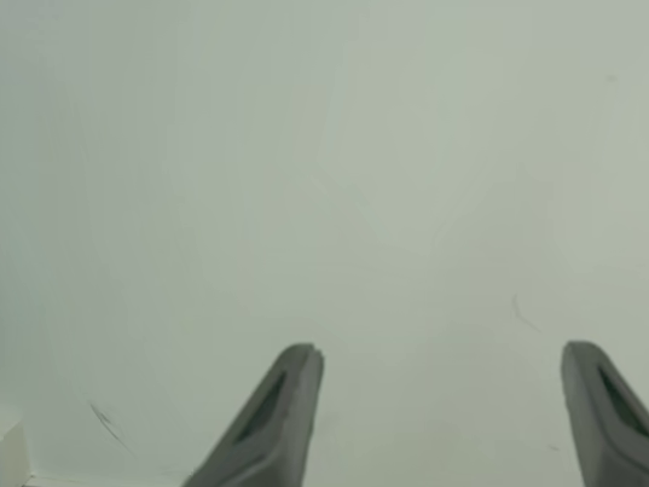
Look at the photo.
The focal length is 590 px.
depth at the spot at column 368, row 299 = 0.63 meters
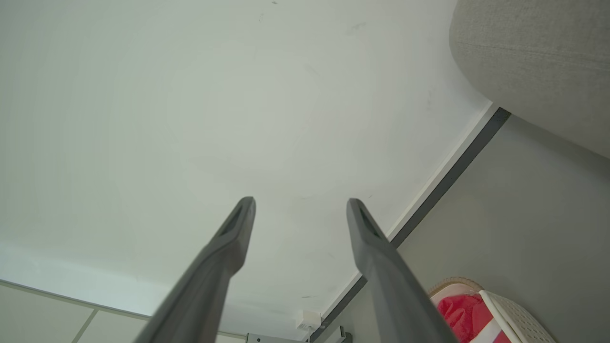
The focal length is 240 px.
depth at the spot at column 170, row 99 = 0.52 meters
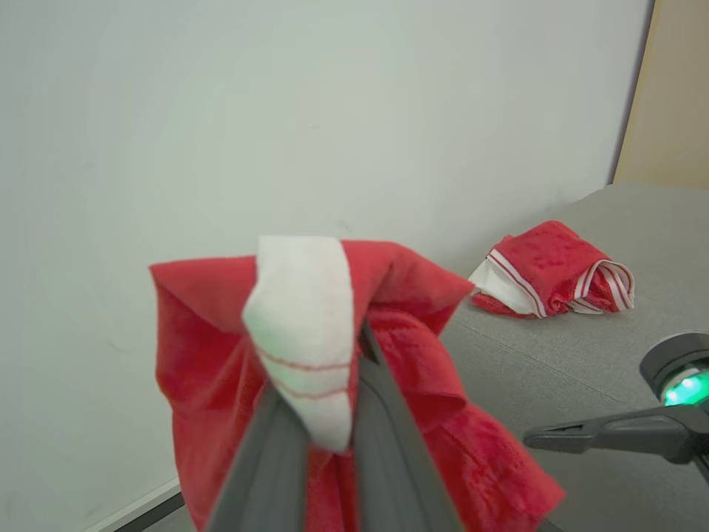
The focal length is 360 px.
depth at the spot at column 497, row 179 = 1.00 meters
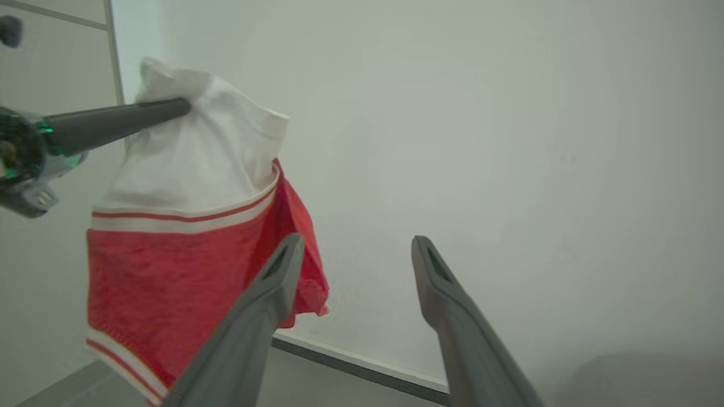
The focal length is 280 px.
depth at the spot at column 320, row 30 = 0.56 meters
